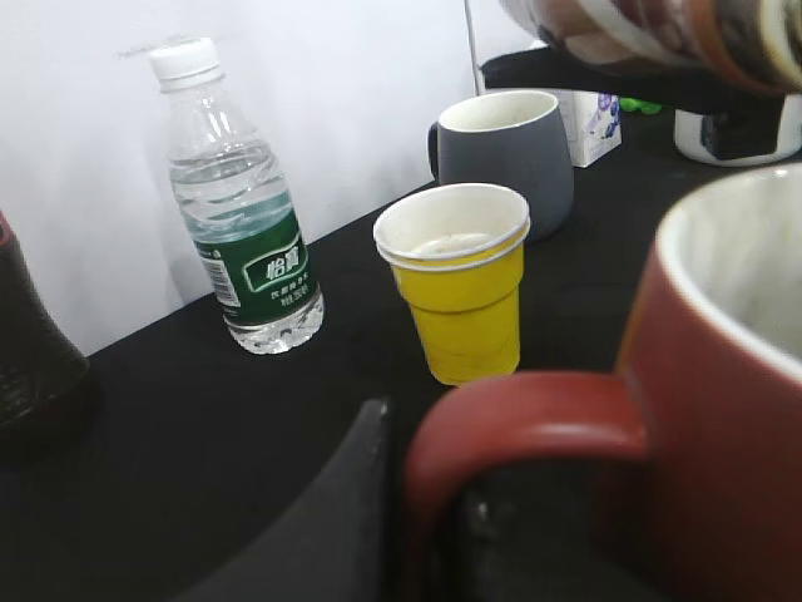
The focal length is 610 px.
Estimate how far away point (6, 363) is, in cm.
30.5
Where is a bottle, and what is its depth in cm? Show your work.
Pixel: (229, 187)
Opposite edges: (172, 45), (293, 346)
Apparent size = sqrt((293 - 172)^2 + (346 - 45)^2) = 324 px
Real size ≈ 17.3 cm
Distance = focal length * real size / apparent size = 610 * 17.3 / 324 = 32.6 cm
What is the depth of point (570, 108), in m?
0.504
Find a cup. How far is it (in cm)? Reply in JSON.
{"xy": [449, 241], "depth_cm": 32.0}
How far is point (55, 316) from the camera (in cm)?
39.3
